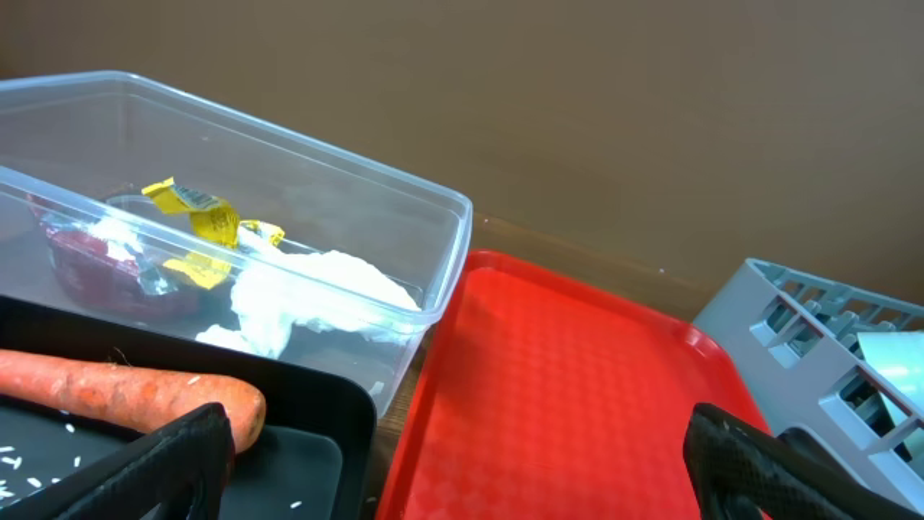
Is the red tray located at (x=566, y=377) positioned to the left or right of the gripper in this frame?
Right
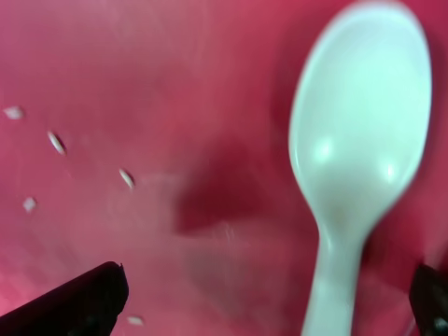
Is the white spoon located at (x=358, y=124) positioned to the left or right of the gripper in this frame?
Right
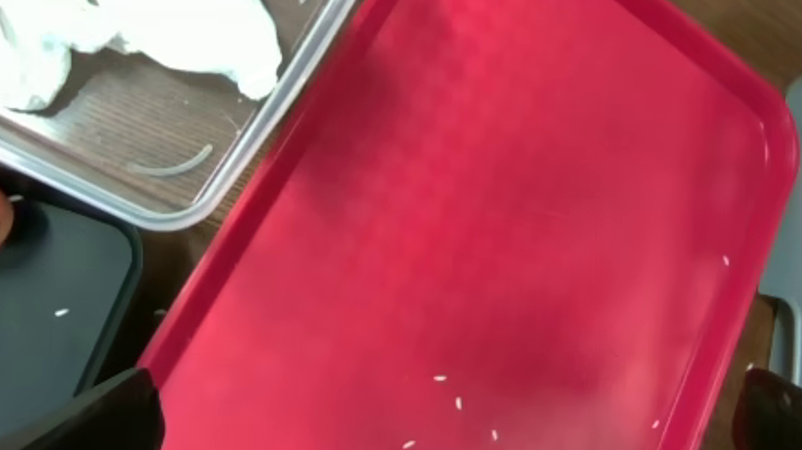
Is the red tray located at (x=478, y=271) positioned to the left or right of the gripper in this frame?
Right
